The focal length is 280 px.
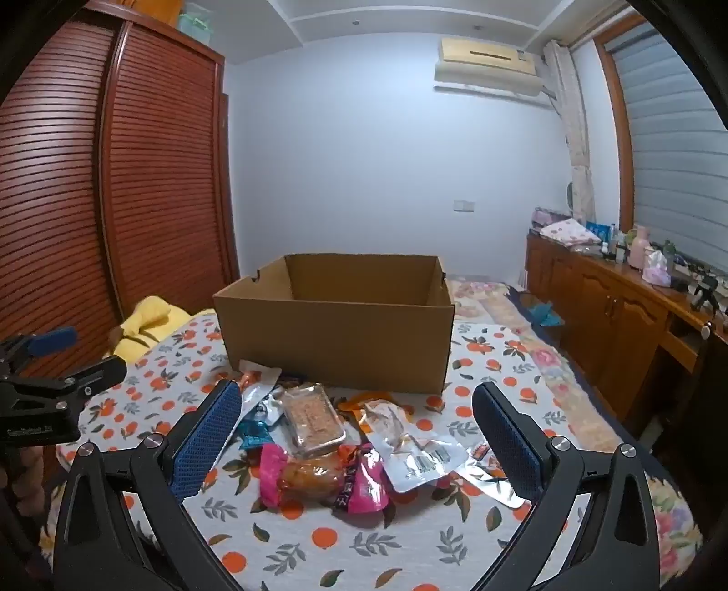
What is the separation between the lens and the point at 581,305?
126.3 centimetres

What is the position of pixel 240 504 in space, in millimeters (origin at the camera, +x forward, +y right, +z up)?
(188, -104, -183)

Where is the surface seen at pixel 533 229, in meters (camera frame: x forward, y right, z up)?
(1.881, 1.423, 0.581)

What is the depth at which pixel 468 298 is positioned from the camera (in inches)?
52.89

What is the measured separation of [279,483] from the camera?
0.631ft

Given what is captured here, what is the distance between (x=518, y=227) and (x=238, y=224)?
2.412 m

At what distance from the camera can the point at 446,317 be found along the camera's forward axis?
0.939ft

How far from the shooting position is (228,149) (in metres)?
1.996

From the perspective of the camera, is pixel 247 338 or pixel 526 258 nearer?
pixel 247 338

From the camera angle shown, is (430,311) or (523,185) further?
(523,185)

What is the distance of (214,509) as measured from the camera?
17.7 centimetres

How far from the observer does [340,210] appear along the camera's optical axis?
7.035 ft

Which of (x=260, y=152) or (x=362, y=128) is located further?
(x=260, y=152)

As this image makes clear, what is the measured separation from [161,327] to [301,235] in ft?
5.630

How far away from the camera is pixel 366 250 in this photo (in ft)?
7.370

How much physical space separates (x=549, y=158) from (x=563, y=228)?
2.431ft

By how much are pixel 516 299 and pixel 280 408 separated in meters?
1.378
